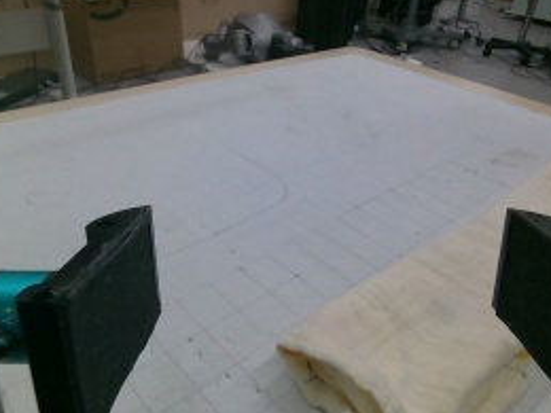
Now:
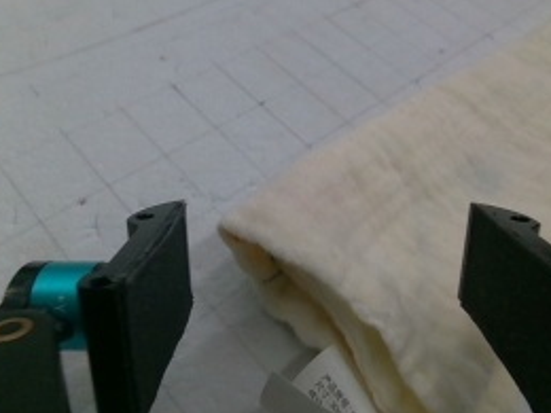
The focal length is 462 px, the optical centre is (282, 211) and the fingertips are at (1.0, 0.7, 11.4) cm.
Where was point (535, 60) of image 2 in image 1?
[476, 236]
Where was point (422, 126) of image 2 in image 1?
[400, 283]
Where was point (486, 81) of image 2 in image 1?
[442, 252]
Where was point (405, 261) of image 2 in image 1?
[394, 366]
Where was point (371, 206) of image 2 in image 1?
[369, 332]
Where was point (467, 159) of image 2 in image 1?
[432, 302]
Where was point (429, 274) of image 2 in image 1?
[410, 373]
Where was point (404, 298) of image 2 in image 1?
[393, 386]
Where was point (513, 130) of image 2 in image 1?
[462, 282]
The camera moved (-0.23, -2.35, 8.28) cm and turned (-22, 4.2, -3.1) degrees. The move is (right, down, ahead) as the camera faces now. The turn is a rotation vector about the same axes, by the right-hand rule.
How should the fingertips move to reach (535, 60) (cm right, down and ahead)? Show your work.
Same point in image 1: (476, 236)
Lens distortion: small
With the camera's turn undone = (476, 236) rotated by (22, -4.2, 3.1) degrees = (449, 65)
Disparity in x = 449 − 535 = -86 px
Pixels from centre = 449 − 282 = 167 px
Depth = (focal length × move right − pixels from centre × move ahead) / disparity = (462 × (-0.23) − 167 × 8.28) / (-86) = (-106.26 − 1382.76) / (-86) = -1489.02 / (-86) = 17.3 cm
Right of the camera = (x − centre x) × depth / focal length = (535 − 282) × 17.3 / 462 = 9.5 cm
Down from the camera = (y − centre y) × depth / focal length = (60 − 211) × 17.3 / 462 = -5.7 cm
From the fingertips = (right, down, depth) − fingertips = (9.5, -5.7, 17.3) − (1.0, 0.7, 11.4) = (8.5, -6.4, 5.9) cm
Would closing now pinch that exact spot? no
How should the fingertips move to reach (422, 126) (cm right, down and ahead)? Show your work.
Same point in image 1: (400, 283)
Lens distortion: small
With the camera's turn undone = (400, 283) rotated by (22, -4.2, 3.1) degrees = (366, 109)
Disparity in x = 366 − 422 = -56 px
Pixels from centre = 366 − 282 = 84 px
Depth = (focal length × move right − pixels from centre × move ahead) / disparity = (462 × (-0.23) − 84 × 8.28) / (-56) = (-106.26 − 695.52) / (-56) = -801.78 / (-56) = 14.3 cm
Right of the camera = (x − centre x) × depth / focal length = (422 − 282) × 14.3 / 462 = 4.3 cm
Down from the camera = (y − centre y) × depth / focal length = (126 − 211) × 14.3 / 462 = -2.6 cm
From the fingertips = (right, down, depth) − fingertips = (4.3, -2.6, 14.3) − (1.0, 0.7, 11.4) = (3.3, -3.3, 2.9) cm
Would closing now pinch that exact spot? no
